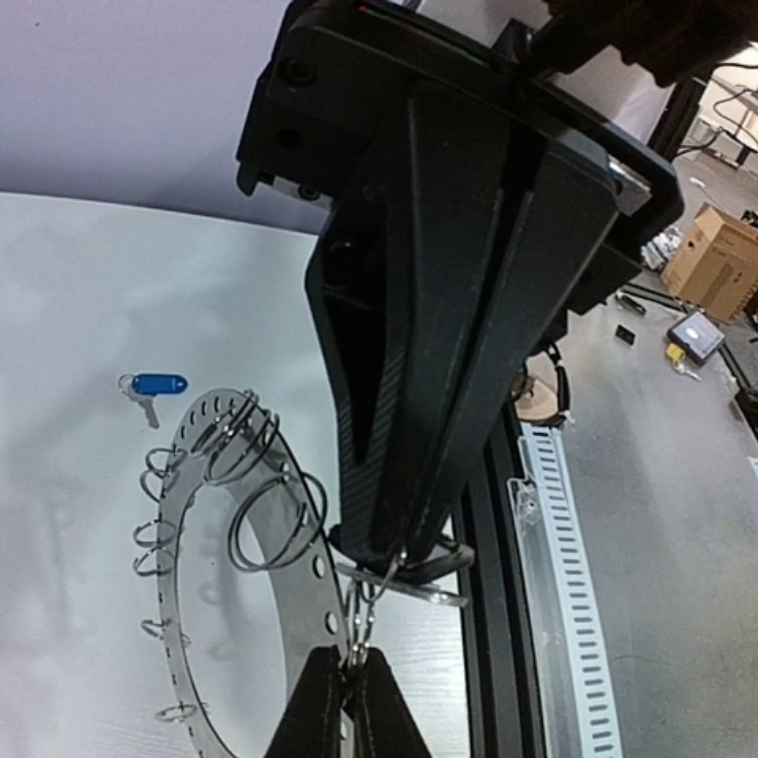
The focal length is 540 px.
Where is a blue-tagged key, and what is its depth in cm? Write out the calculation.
Pixel: (152, 386)
Edges: (131, 385), (187, 385)
Apparent size = 187 - 131 = 56 px
True size ~ 4.9 cm
Distance from the camera = focal length * true size / apparent size = 540 * 4.9 / 56 = 47.2 cm
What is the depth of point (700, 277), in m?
2.513
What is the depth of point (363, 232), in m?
0.119
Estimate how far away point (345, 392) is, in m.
0.106
